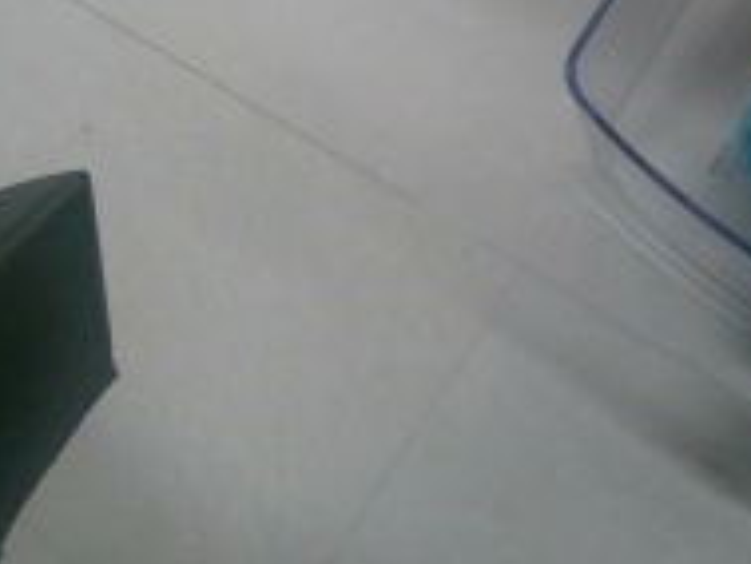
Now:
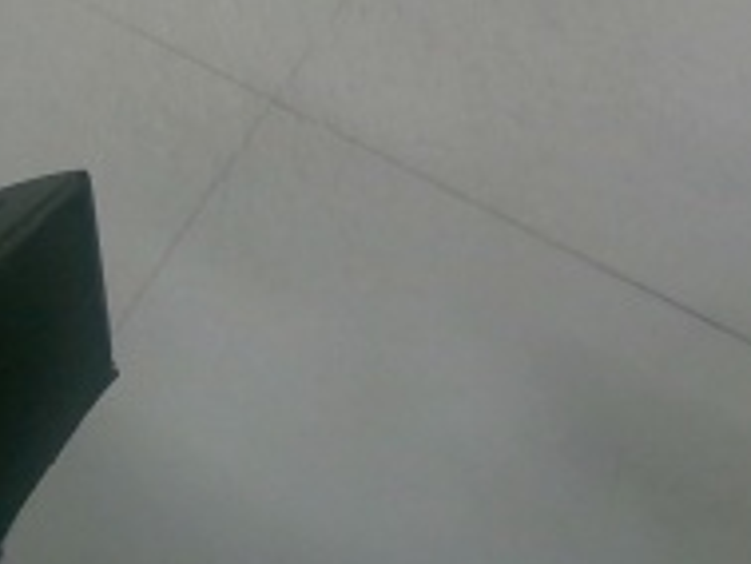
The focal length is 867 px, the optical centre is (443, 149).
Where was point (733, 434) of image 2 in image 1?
out of view
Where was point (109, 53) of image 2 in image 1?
out of view
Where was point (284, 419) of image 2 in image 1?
out of view
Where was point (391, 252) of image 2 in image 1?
out of view
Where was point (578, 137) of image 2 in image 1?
out of view
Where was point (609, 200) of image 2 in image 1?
out of view
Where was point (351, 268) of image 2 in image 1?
out of view
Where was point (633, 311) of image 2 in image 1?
out of view
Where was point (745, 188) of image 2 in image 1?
out of view
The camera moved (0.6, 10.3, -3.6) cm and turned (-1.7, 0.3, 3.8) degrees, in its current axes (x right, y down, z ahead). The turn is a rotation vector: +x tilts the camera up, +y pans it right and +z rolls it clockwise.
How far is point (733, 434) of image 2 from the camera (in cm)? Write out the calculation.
Match in image 1: out of view, so can't triangulate
Depth ≈ 14.8 cm
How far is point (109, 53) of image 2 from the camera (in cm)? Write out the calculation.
Match in image 1: out of view, so can't triangulate
Depth ≈ 19.3 cm
